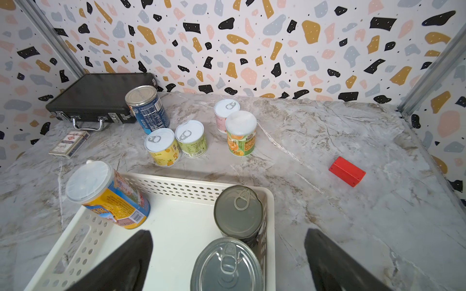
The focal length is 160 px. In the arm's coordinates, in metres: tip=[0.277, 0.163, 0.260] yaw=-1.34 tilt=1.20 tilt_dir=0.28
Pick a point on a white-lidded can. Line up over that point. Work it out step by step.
White-lidded can: pixel (190, 134)
Going straight down, the gripper lands at: (242, 271)
Gap right in the image: about -0.123 m
Gap up in the image: about 0.266 m
Image right, in the arm's axes = (cos(yaw), sin(yaw)) = (cos(-1.34), sin(-1.34)) = (0.229, -0.973)
Image up, in the arm's axes = (-sin(yaw), cos(yaw)) = (0.973, 0.229)
Move = gap right * image right + gap up * image up = -0.123 * (0.229, -0.973) + 0.266 * (0.973, 0.229) = (0.231, 0.181) m
New position = tip + move = (0.277, 0.163) + (0.231, 0.181) = (0.508, 0.344) m
Distance to move = sqrt(0.231^2 + 0.181^2) = 0.293 m
Lined up already (within 0.02 m)? 0.293 >= 0.02, so no
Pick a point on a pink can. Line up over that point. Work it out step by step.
Pink can: pixel (227, 106)
Going straight down, the gripper lands at: (242, 271)
Gap right in the image: about -0.031 m
Gap up in the image: about 0.365 m
Image right, in the arm's axes = (cos(yaw), sin(yaw)) = (cos(-1.34), sin(-1.34)) = (0.229, -0.973)
Image up, in the arm's axes = (-sin(yaw), cos(yaw)) = (0.973, 0.229)
Move = gap right * image right + gap up * image up = -0.031 * (0.229, -0.973) + 0.365 * (0.973, 0.229) = (0.348, 0.114) m
New position = tip + move = (0.277, 0.163) + (0.348, 0.114) = (0.625, 0.277) m
Distance to move = sqrt(0.348^2 + 0.114^2) = 0.366 m
Lined up already (within 0.02 m)? 0.366 >= 0.02, so no
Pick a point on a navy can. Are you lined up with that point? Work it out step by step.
Navy can: pixel (143, 100)
Going straight down, the gripper lands at: (242, 271)
Gap right in the image: about -0.248 m
Gap up in the image: about 0.341 m
Image right, in the arm's axes = (cos(yaw), sin(yaw)) = (cos(-1.34), sin(-1.34)) = (0.229, -0.973)
Image up, in the arm's axes = (-sin(yaw), cos(yaw)) = (0.973, 0.229)
Move = gap right * image right + gap up * image up = -0.248 * (0.229, -0.973) + 0.341 * (0.973, 0.229) = (0.275, 0.319) m
New position = tip + move = (0.277, 0.163) + (0.275, 0.319) = (0.552, 0.482) m
Distance to move = sqrt(0.275^2 + 0.319^2) = 0.421 m
Lined up (within 0.02 m)? 0.421 >= 0.02, so no
